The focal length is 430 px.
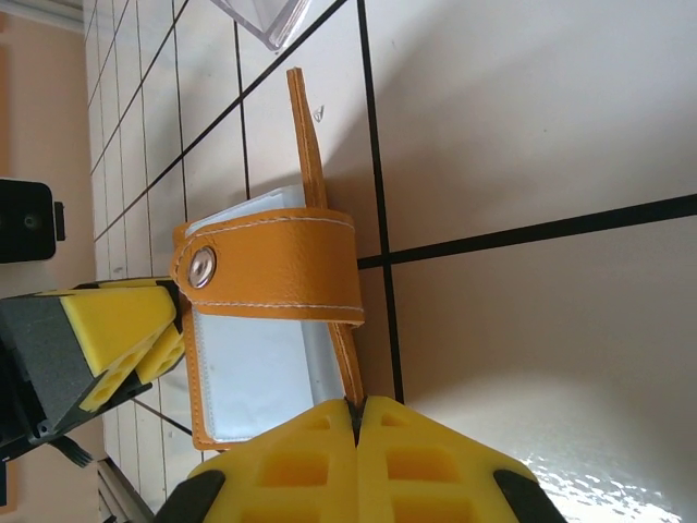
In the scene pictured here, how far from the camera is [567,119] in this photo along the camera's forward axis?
98 millimetres

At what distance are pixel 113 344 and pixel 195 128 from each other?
16.7 cm

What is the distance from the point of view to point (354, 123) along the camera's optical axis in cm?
15.7

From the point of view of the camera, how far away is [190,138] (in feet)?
0.970

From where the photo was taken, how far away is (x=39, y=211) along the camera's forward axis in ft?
0.734

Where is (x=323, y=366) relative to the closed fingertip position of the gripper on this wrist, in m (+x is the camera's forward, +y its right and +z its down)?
(0.044, -0.010, -0.003)

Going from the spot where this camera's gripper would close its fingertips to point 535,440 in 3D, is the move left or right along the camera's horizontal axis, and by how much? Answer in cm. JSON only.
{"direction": "right", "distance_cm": 4.4}

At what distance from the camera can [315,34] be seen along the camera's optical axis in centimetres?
17.6

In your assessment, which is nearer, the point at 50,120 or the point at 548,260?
the point at 548,260

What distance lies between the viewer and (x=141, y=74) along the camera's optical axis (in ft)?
1.298

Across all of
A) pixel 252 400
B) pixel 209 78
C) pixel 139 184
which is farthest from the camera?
pixel 139 184

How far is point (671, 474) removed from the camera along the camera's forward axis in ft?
0.276

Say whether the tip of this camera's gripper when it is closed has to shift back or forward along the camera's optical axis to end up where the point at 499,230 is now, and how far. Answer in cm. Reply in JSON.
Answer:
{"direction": "forward", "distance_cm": 2.0}

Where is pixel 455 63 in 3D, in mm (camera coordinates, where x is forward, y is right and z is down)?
(122, 31, -58)

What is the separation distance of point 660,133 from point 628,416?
5.8cm

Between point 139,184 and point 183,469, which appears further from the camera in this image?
point 139,184

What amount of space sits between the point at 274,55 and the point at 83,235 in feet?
2.019

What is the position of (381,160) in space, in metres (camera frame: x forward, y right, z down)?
(0.147, 0.011, -0.036)

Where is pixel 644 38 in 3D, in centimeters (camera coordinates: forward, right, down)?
(8.6, 6.0, -4.6)

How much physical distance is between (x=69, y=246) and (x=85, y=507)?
0.398m

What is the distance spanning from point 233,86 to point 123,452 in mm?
469

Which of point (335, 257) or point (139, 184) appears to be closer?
point (335, 257)

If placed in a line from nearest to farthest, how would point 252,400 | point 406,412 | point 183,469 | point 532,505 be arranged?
1. point 532,505
2. point 406,412
3. point 252,400
4. point 183,469

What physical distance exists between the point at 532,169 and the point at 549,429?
63 mm

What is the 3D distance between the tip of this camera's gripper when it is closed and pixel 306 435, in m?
0.021

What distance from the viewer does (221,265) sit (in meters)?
0.095

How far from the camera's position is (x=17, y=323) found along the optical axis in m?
0.176
